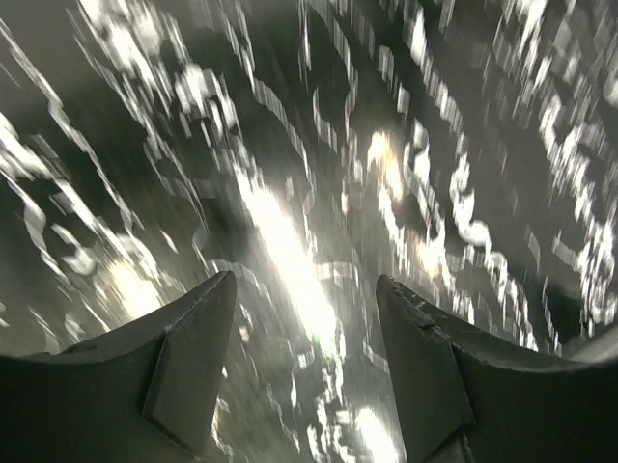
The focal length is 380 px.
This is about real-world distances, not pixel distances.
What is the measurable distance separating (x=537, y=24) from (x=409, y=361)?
0.383 m

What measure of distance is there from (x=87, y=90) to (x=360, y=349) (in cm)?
29.5

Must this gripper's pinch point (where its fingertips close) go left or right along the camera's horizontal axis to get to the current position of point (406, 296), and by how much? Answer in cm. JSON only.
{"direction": "right", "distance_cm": 3.1}

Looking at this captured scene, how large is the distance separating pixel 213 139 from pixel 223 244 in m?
0.080

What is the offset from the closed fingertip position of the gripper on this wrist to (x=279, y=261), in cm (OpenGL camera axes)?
(-2.3, -0.3, -15.8)

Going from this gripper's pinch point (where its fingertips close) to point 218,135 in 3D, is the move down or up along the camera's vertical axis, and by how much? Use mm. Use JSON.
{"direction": "up", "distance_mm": 94}

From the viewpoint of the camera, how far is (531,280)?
384mm

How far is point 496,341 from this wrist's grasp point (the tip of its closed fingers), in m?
0.079

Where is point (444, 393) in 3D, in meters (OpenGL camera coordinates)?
(0.027, -0.032, -0.076)

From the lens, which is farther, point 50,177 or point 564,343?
point 564,343

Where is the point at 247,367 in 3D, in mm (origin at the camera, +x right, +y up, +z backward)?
(-52, -109, -311)

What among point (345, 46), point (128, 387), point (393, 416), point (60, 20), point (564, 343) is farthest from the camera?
point (564, 343)

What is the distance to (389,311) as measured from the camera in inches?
5.10

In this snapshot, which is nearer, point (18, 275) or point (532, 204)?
point (18, 275)

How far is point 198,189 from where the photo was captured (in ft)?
0.927

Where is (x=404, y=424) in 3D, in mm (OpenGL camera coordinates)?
(27, -56, -109)

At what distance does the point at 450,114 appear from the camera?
333 mm

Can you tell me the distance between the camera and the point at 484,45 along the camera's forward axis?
0.334 metres

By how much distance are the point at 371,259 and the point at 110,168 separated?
217mm

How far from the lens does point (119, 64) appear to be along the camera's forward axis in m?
0.258

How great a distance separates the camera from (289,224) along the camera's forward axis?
30.5 cm

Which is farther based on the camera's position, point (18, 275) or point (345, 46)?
point (345, 46)

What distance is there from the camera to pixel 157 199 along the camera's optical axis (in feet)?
0.904

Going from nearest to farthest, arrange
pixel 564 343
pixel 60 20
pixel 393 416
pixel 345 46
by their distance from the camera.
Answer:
pixel 60 20 → pixel 345 46 → pixel 393 416 → pixel 564 343

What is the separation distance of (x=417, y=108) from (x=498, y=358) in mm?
294

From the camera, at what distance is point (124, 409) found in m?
0.063

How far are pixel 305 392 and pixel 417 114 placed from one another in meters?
0.261
